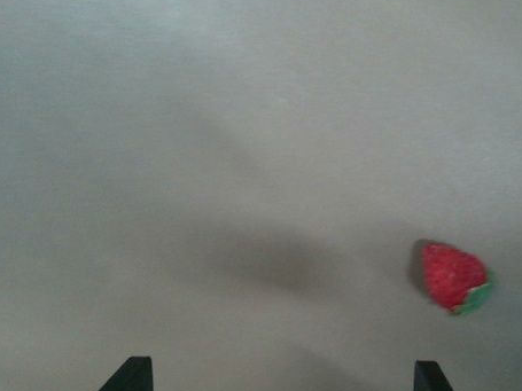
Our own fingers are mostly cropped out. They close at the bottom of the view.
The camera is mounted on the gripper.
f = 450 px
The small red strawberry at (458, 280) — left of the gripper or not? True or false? false
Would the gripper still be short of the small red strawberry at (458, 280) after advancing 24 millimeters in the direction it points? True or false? true
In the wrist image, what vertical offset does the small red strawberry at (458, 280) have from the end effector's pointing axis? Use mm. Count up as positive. 27
